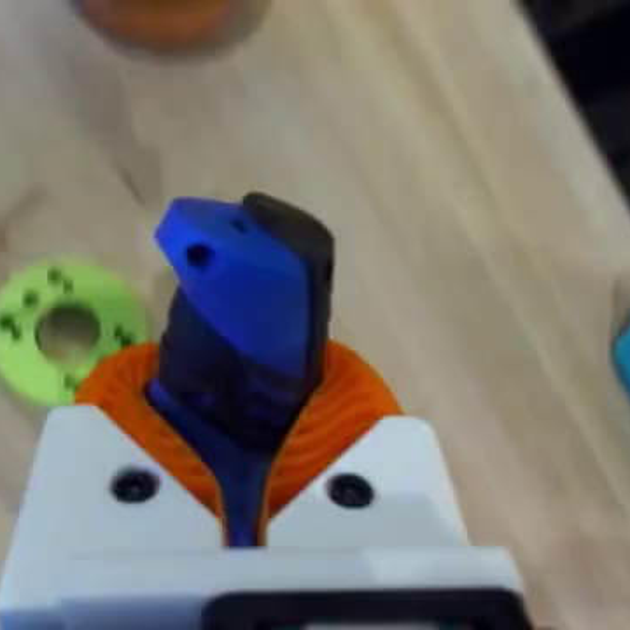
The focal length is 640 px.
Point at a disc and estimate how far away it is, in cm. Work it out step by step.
Location: (69, 286)
Opposite edges: (0, 373), (118, 277)
Size in the image = √((118 - 0)² + (373 - 277)²) = 152 px
Physical size ≈ 8.5 cm
Depth = focal length × physical size / size in the image = 640 × 8.5 / 152 = 35.8 cm
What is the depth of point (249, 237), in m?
0.160
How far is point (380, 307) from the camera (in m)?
0.441
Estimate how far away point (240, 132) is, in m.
0.413
